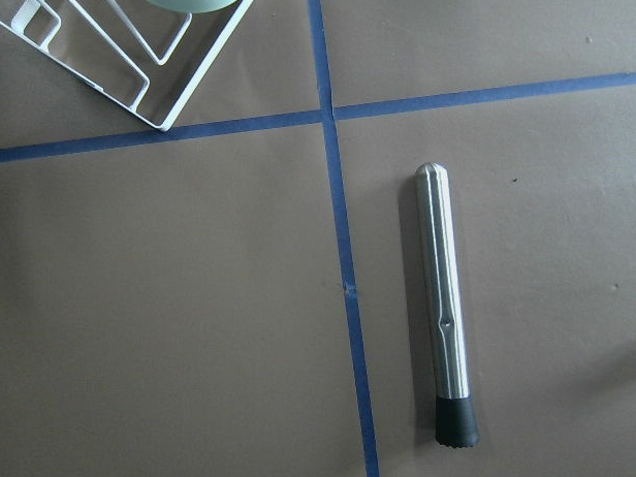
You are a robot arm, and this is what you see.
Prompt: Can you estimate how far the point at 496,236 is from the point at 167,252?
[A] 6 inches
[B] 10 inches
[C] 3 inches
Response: B

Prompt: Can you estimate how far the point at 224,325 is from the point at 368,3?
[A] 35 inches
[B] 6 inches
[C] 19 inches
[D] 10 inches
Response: D

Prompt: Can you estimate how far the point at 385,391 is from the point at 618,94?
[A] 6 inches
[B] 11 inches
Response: B

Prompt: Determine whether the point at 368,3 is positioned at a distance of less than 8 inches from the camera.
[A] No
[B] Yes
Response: A

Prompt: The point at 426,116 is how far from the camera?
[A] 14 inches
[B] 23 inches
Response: A

